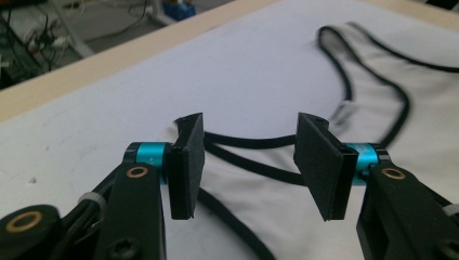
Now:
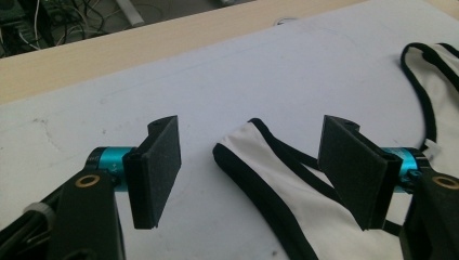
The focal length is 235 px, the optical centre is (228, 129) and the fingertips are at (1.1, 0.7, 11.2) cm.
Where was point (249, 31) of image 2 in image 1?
[185, 40]
